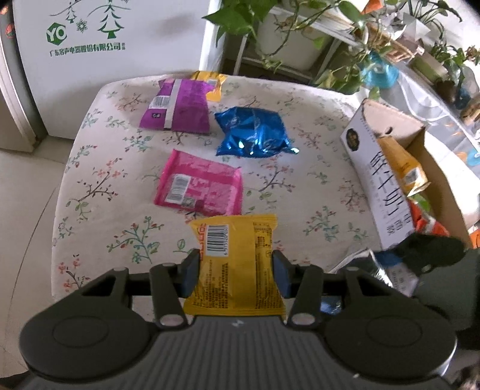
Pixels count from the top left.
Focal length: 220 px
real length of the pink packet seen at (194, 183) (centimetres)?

9 cm

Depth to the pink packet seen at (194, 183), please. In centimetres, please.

22 cm

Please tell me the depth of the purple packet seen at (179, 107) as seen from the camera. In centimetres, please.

27 cm

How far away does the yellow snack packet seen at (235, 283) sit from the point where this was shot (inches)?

5 in

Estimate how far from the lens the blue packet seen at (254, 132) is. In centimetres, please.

23 cm

